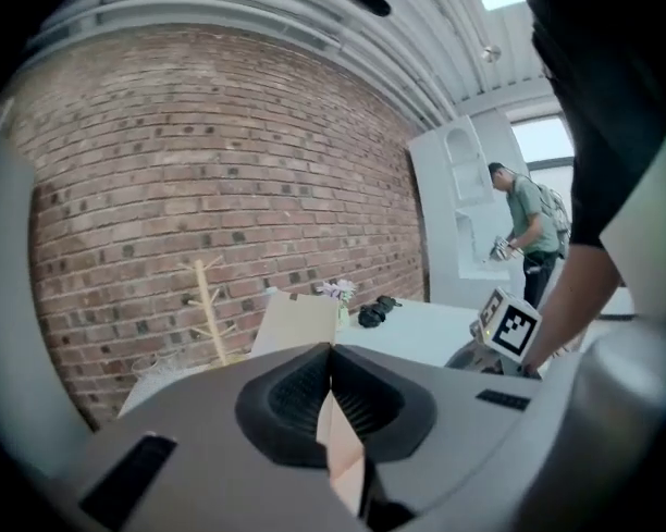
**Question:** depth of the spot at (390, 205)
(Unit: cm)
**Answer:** Around 103.4 cm.

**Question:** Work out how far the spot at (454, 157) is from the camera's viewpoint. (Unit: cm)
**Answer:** Roughly 92.0 cm.

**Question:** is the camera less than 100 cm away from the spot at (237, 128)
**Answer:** yes

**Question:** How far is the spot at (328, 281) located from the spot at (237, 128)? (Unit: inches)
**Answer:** I'd say 29.0 in.

